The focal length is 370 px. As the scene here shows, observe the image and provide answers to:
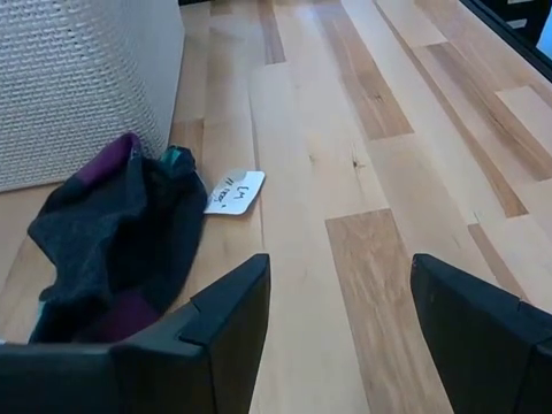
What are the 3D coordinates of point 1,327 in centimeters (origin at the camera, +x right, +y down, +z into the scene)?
(-16.6, 7.3, 23.8)

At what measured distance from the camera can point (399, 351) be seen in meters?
0.190

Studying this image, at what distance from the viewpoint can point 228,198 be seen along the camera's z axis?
0.278 metres

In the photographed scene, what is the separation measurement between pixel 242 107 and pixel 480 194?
0.223 meters

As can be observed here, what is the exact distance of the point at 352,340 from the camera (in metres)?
0.198

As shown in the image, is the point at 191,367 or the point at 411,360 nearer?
the point at 191,367

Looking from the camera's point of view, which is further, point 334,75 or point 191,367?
point 334,75

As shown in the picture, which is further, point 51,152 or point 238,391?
point 51,152

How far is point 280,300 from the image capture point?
0.723 ft

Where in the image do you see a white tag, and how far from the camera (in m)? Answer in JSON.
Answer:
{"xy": [236, 192], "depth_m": 0.282}

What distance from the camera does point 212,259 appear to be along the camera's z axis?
0.812ft

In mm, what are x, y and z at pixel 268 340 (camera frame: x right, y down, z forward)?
(-4, 74, 205)

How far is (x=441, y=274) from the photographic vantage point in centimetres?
8.8

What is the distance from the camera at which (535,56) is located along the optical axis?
346mm

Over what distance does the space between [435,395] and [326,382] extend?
53 mm

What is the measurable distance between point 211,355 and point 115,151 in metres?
0.240

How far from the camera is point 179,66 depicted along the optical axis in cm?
41.9

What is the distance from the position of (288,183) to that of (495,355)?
0.225 metres
